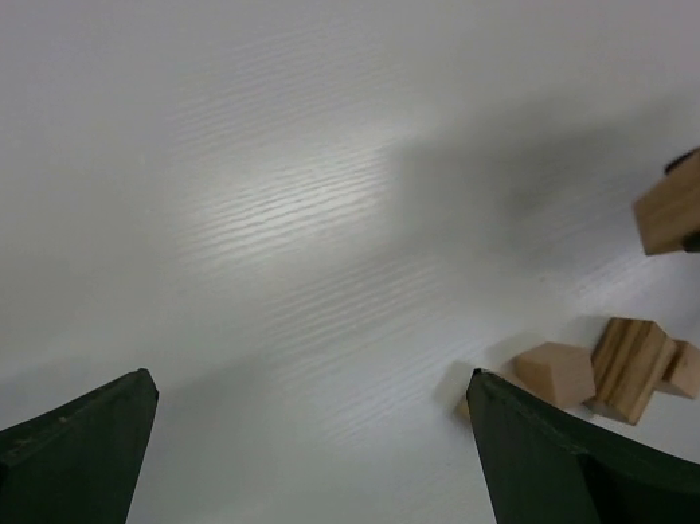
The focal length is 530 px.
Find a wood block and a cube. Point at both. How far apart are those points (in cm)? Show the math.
Wood block: at (633, 354), depth: about 31.7 cm
Cube: at (556, 372), depth: about 29.1 cm
Difference in the image plane: about 5.9 cm
Depth difference = 31.7 - 29.1 = 2.6 cm
Straight-line distance = sqrt(difference in the image plane^2 + depth difference^2) = sqrt(5.9^2 + 2.6^2) = 6.4 cm
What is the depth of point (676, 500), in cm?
6.1
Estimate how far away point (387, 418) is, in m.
0.286
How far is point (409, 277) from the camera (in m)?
0.283
